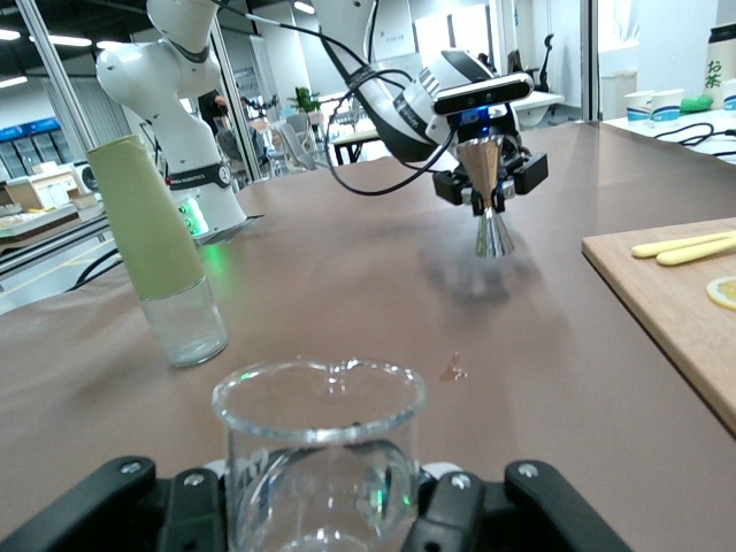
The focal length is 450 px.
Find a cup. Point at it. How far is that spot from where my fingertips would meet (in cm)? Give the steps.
Where the fingertips would meet: pixel (341, 440), depth: about 16.4 cm
Cup: pixel (323, 470), depth: about 10.2 cm
Ahead = object depth - fingertip depth = 10.2 - 16.4 = -6.2 cm
Right of the fingertips: about 0.0 cm
Down from the fingertips: about -1.5 cm
Total distance = sqrt(ahead^2 + right^2 + down^2) = sqrt((-6.2)^2 + 0.0^2 + (-1.5)^2) = 6.4 cm
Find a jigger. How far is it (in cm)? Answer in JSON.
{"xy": [478, 154], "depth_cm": 39.8}
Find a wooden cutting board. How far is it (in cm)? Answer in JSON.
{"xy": [668, 299], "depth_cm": 38.0}
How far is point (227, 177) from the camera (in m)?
0.984
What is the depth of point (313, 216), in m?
0.975
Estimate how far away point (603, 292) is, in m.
0.445
